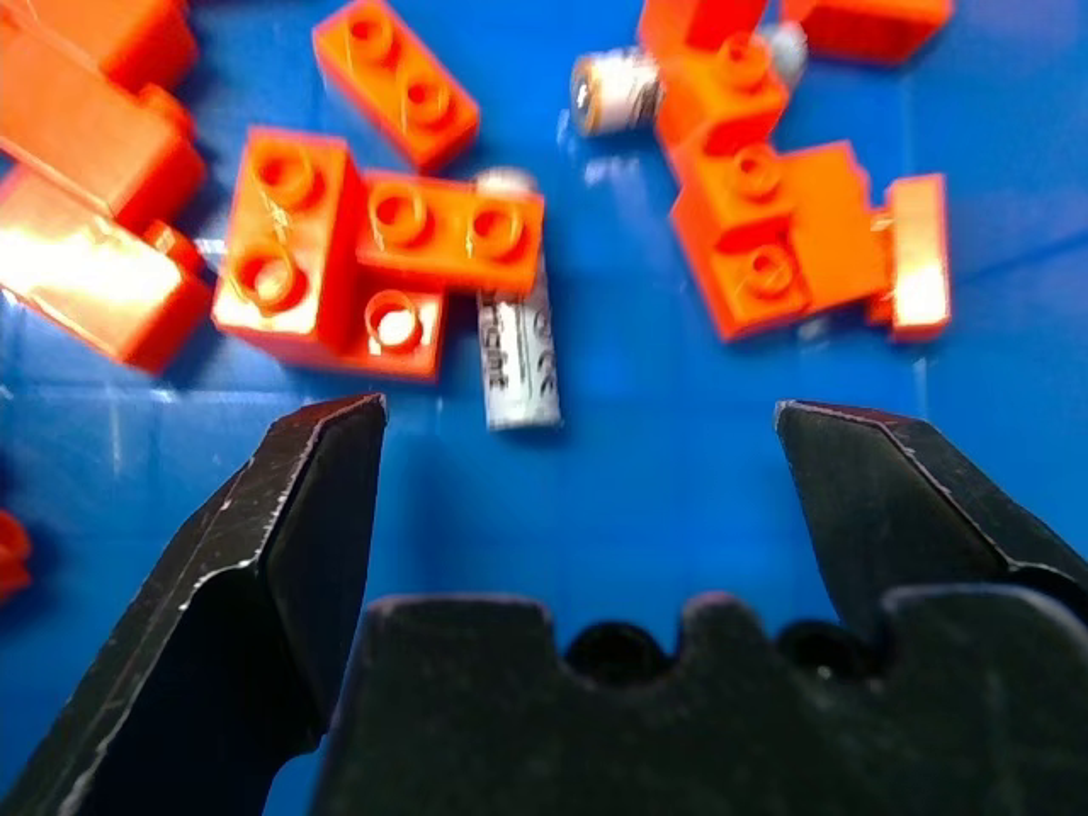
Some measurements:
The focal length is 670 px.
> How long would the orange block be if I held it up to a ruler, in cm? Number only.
2.7
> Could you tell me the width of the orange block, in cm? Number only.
1.7
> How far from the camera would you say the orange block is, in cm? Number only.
10.9
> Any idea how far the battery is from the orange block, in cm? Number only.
2.4
